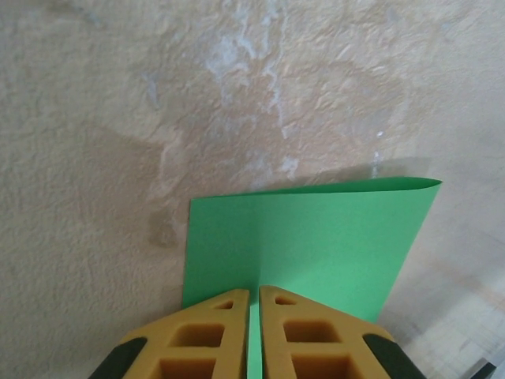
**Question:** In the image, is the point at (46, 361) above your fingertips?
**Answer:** No.

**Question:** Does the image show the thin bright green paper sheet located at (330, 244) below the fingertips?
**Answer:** No.

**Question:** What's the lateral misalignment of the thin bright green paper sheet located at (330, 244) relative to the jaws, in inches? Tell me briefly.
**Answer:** Around 1.0 inches right.

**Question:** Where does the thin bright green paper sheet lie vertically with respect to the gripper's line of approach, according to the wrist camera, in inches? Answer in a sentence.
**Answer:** Move 0.4 inches up.

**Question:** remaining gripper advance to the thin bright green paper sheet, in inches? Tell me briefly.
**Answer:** 0.5 inches from the fingertips.

